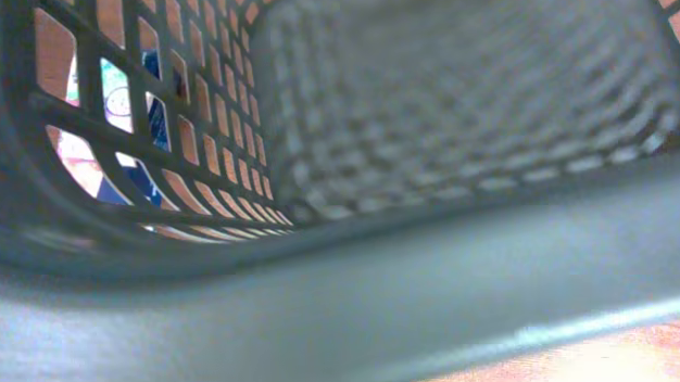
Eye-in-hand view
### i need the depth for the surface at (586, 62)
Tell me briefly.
Somewhere near 31.5 cm.

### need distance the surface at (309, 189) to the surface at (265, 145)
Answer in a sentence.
It comes to 5.3 cm.

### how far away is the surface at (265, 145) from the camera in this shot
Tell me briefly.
30.1 cm from the camera.

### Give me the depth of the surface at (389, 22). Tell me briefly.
33.0 cm.

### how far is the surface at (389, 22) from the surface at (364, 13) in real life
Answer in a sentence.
The distance is about 2.5 cm.

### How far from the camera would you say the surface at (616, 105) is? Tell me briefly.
30.4 cm, roughly.

